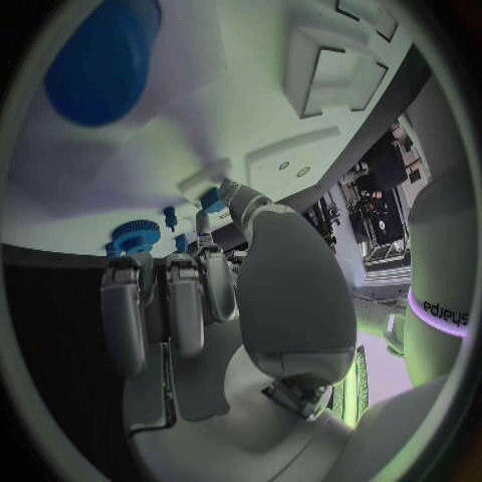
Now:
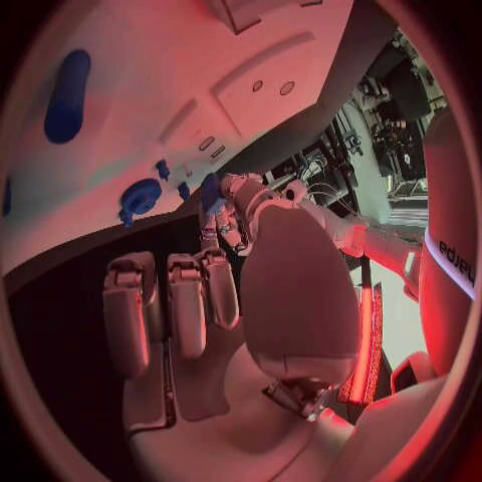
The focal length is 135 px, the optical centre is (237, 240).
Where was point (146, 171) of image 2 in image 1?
[149, 212]
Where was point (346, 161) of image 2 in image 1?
[330, 233]
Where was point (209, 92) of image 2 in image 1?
[244, 158]
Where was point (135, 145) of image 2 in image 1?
[150, 180]
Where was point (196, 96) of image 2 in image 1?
[231, 157]
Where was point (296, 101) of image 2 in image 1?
[304, 183]
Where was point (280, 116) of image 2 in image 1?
[286, 193]
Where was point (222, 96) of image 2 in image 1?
[254, 166]
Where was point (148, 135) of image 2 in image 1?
[169, 176]
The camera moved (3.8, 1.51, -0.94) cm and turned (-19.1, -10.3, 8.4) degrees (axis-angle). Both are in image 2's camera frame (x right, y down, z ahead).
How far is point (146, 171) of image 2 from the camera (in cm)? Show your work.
Match in image 1: (149, 212)
Lens distortion: too large to triangulate
Depth by eye ≈ 13.7 cm
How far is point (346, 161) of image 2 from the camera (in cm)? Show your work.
Match in image 1: (330, 233)
Lens distortion: too large to triangulate
Depth by eye ≈ 42.0 cm
